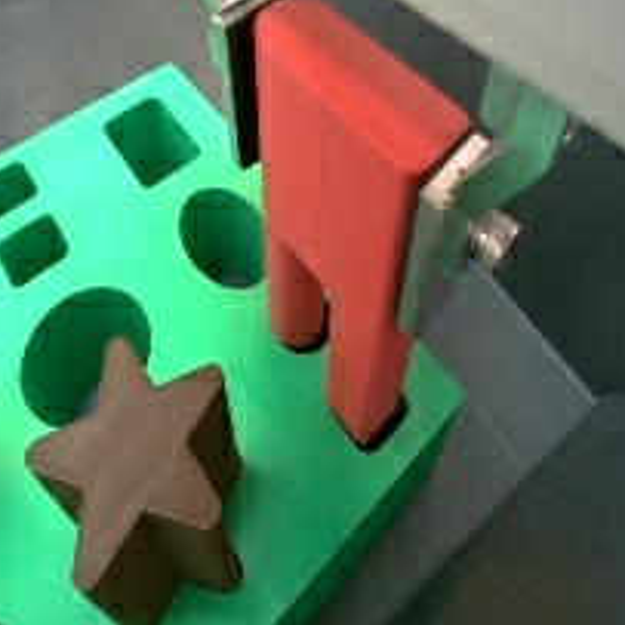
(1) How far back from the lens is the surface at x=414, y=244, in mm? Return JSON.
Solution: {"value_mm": 111}
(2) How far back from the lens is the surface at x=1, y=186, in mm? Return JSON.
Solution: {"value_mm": 251}
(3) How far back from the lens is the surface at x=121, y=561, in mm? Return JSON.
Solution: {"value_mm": 118}
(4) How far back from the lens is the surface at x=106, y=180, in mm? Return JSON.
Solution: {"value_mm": 244}
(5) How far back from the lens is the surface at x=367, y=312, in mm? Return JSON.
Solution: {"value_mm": 135}
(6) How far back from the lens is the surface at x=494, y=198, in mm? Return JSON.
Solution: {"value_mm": 101}
